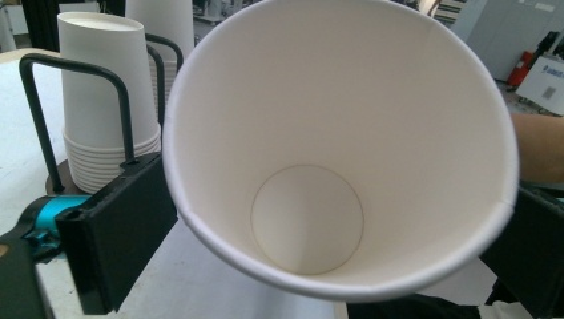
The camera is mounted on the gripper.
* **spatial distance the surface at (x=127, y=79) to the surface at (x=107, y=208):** 7.2in
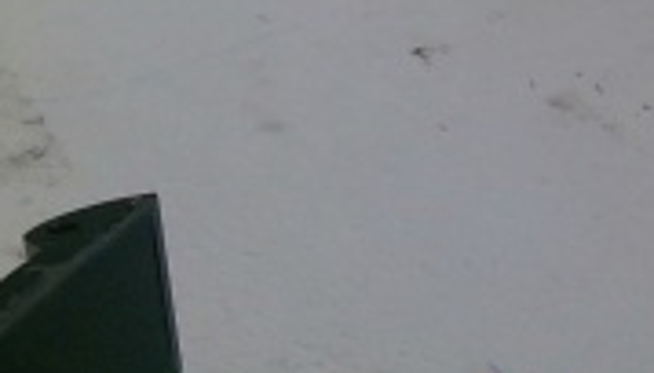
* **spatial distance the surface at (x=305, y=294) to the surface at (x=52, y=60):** 5.2in
